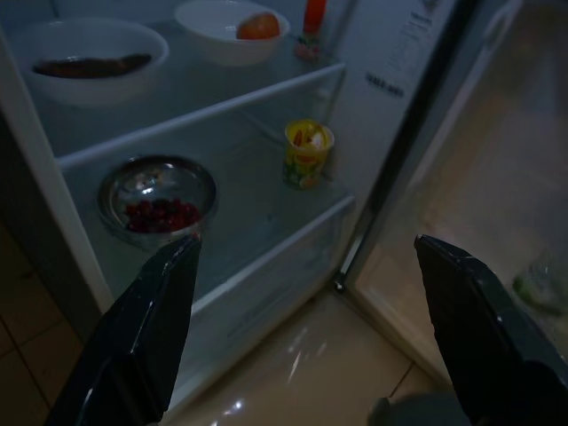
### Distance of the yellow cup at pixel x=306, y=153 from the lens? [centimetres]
58.3

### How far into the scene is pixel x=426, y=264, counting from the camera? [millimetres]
102

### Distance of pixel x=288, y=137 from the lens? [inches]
22.6

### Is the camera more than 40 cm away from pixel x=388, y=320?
Yes

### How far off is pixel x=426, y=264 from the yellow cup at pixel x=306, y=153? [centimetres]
49.4

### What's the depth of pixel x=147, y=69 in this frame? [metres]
0.356

